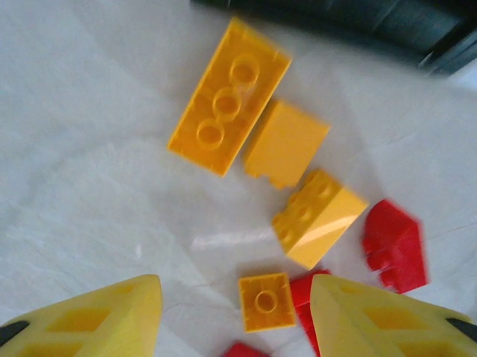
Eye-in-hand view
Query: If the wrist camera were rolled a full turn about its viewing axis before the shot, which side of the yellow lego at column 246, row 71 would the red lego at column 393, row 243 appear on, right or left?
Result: right
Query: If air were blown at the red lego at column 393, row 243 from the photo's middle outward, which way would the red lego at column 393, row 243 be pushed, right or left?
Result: right
